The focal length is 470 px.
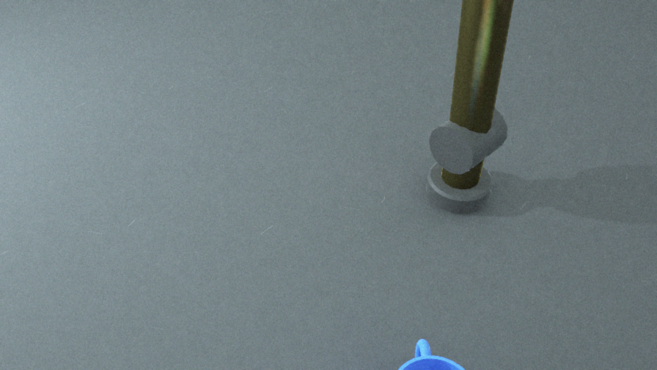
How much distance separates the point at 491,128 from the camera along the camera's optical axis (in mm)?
650

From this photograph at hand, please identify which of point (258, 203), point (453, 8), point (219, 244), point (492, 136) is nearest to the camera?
point (492, 136)

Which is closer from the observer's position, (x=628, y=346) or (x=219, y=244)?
(x=628, y=346)

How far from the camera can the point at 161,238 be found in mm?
711

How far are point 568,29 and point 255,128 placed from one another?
31.61 inches

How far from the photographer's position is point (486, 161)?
0.805 m

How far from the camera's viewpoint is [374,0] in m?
1.316

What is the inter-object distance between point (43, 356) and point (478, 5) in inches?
26.16

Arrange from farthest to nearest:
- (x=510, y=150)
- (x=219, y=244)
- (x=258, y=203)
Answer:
(x=510, y=150)
(x=258, y=203)
(x=219, y=244)

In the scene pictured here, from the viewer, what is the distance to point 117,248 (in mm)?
701

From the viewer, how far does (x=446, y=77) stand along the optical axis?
3.302ft

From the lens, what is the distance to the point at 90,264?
681 millimetres

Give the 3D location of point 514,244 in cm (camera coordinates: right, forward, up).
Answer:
(26.5, 67.3, -8.5)

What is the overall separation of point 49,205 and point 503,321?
715 millimetres

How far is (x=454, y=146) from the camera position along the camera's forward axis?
2.130ft

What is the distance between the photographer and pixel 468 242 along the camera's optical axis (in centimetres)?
67.9

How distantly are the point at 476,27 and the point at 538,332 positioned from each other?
0.372m

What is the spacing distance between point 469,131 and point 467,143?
0.018 m

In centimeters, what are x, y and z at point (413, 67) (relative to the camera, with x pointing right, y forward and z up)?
(18.7, 104.4, 26.0)

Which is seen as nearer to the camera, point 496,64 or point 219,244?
point 496,64

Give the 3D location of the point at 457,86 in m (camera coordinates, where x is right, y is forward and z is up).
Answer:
(0.167, 0.610, 0.127)

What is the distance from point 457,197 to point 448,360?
1.005ft
